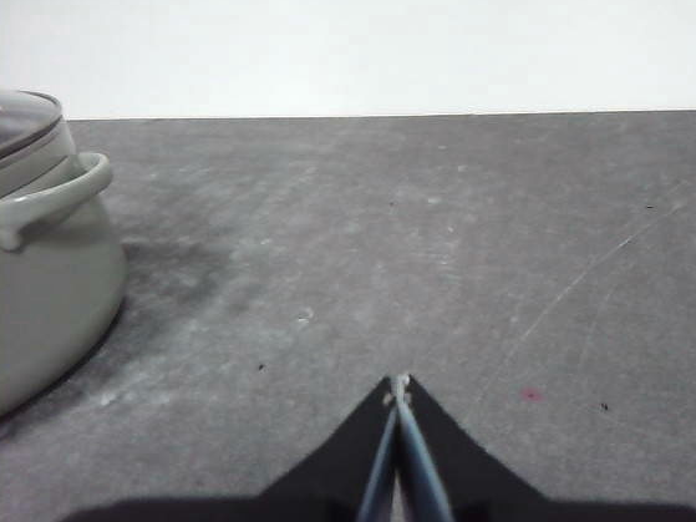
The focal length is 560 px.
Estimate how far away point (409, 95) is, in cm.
76.1
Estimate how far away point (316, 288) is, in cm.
40.9
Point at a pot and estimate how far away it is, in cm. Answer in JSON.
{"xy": [40, 259], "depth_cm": 29.4}
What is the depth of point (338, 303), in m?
0.391
